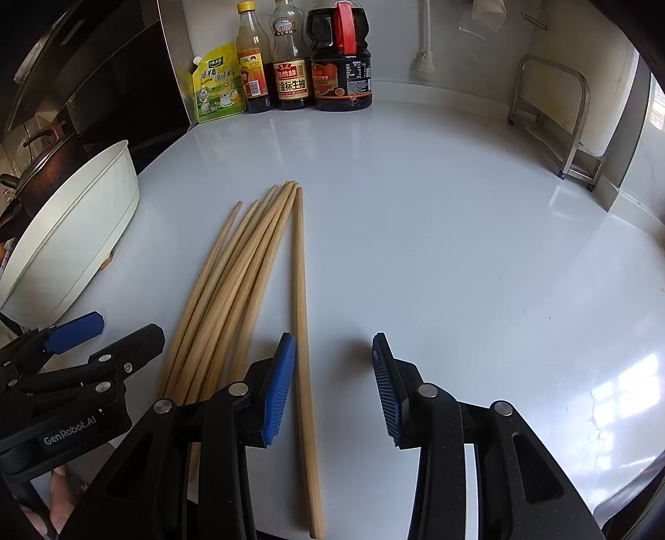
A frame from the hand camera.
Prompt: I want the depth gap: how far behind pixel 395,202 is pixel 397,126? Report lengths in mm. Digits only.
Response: 104

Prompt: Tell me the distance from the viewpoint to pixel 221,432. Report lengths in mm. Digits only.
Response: 57

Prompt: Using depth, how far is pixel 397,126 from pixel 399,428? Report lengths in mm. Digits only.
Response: 358

